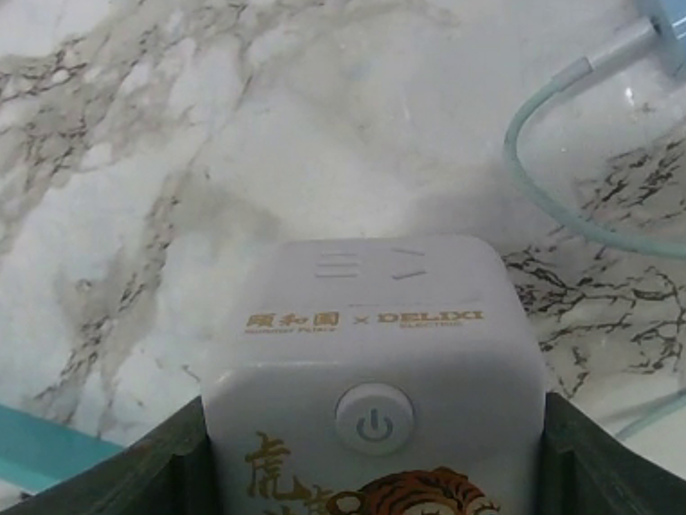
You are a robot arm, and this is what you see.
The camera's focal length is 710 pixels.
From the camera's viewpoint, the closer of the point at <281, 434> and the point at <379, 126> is the point at <281, 434>.
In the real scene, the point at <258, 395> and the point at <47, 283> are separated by 7 inches, point to point.
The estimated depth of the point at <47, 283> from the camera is 11 inches.
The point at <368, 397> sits 4 inches from the camera.
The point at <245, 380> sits 4 inches from the camera.
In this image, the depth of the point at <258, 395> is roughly 4 inches.
